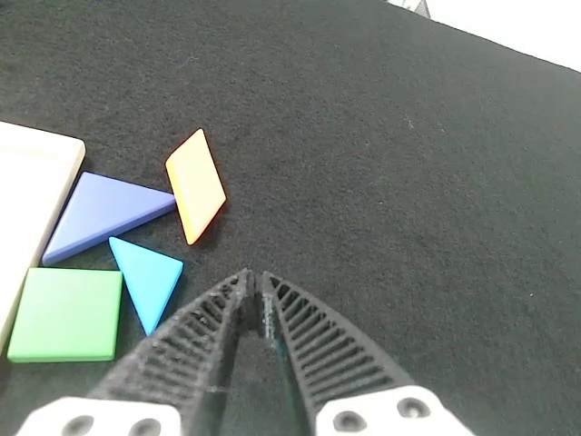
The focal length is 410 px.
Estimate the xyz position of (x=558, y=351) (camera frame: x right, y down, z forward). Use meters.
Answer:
(0.152, 0.078, 0.229)

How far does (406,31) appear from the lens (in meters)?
0.347

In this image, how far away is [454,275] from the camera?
0.233 metres

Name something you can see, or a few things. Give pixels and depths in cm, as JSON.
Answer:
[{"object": "blue triangle", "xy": [145, 276], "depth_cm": 17.8}]

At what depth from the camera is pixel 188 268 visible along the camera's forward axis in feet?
0.628

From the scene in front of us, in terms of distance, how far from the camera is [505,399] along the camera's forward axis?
0.205m

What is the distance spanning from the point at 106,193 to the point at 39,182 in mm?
29

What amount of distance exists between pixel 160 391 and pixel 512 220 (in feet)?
0.847

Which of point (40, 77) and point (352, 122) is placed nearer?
point (40, 77)

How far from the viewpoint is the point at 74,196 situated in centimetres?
18.7

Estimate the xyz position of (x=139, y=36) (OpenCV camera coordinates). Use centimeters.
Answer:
(-8.9, -10.7, 25.3)

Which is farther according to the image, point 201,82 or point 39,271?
point 201,82

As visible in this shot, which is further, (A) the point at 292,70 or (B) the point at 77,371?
(A) the point at 292,70

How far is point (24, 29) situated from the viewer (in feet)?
0.754

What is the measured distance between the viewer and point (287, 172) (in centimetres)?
23.5

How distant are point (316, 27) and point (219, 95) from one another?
0.113 m

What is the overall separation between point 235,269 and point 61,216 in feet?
0.271

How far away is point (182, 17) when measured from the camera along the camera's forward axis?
0.896 ft
